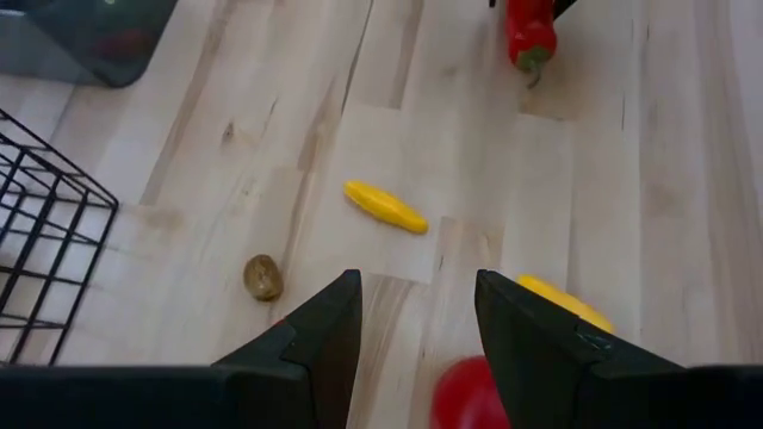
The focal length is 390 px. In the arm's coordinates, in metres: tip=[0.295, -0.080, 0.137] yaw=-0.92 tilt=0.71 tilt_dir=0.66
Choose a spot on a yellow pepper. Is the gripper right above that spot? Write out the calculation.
Yellow pepper: pixel (388, 209)
Spot straight below the gripper: (405, 329)
Offset right in the image ≈ -0.010 m
Offset up in the image ≈ 0.076 m
Image right, in the arm's axes = (cos(yaw), sin(yaw)) = (cos(-0.92), sin(-0.92)) = (0.606, -0.796)
Image up, in the arm's axes = (-sin(yaw), cos(yaw)) = (0.796, 0.606)
Move = offset right · image right + offset up · image up = -0.010 · (0.606, -0.796) + 0.076 · (0.796, 0.606) = (0.054, 0.054) m
Goal = tip + move = (0.295, -0.080) + (0.054, 0.054) = (0.349, -0.026) m
Length of the move = √(0.054² + 0.054²) = 0.076 m
Lined up (within 0.02 m)? 0.076 ≥ 0.02, so no
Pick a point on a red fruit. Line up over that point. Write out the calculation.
Red fruit: pixel (467, 406)
Spot straight below the gripper: (405, 329)
Offset right in the image ≈ 0.028 m
Offset up in the image ≈ -0.040 m
Image right, in the arm's axes = (cos(yaw), sin(yaw)) = (cos(-0.92), sin(-0.92)) = (0.606, -0.796)
Image up, in the arm's axes = (-sin(yaw), cos(yaw)) = (0.796, 0.606)
Move = offset right · image right + offset up · image up = 0.028 · (0.606, -0.796) + (-0.040) · (0.796, 0.606) = (-0.015, -0.047) m
Goal = tip + move = (0.295, -0.080) + (-0.015, -0.047) = (0.280, -0.127) m
Length of the move = √((-0.015)² + (-0.047)²) = 0.049 m
Lined up to begin with (within 0.02 m)? 0.049 ≥ 0.02, so no
